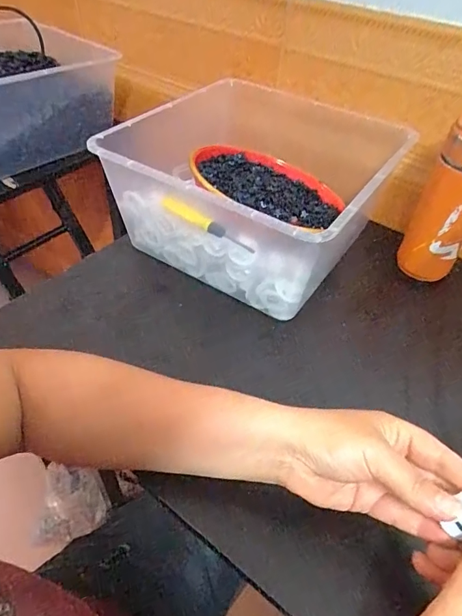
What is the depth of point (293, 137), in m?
0.477
